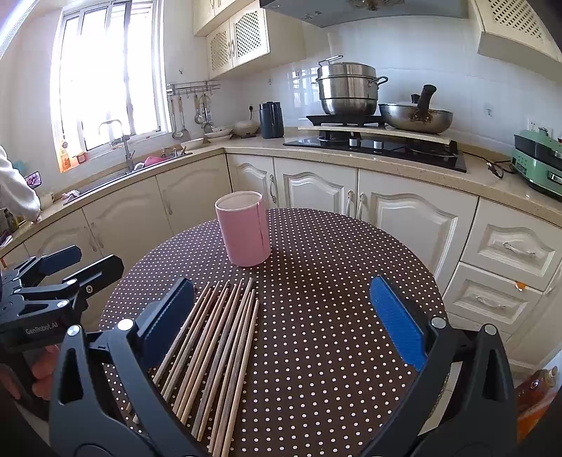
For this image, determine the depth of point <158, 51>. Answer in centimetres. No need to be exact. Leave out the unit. 112
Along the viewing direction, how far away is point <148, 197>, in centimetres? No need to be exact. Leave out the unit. 95
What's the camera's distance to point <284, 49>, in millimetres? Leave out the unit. 1048
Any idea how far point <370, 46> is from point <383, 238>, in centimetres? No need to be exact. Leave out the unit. 114
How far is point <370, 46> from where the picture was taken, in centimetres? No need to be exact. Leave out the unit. 87
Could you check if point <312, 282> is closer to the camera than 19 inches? Yes.
